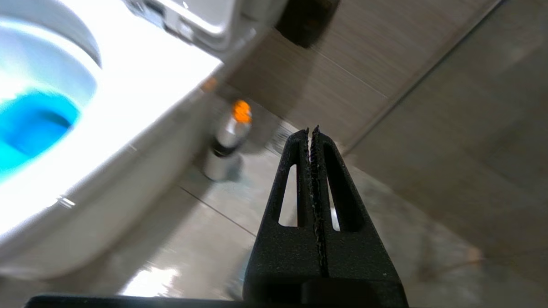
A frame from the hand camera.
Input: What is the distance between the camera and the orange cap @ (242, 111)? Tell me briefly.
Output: Approximately 55.0 centimeters.
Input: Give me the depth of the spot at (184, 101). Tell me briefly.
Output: Estimated at 36.9 centimeters.
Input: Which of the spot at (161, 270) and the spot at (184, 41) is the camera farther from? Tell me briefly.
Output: the spot at (161, 270)
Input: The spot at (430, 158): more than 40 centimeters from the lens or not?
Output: yep
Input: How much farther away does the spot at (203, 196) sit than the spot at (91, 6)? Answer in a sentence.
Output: The spot at (203, 196) is farther by 34.9 centimeters.
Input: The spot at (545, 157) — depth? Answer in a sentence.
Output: The camera is 62.1 centimeters from the spot at (545, 157).
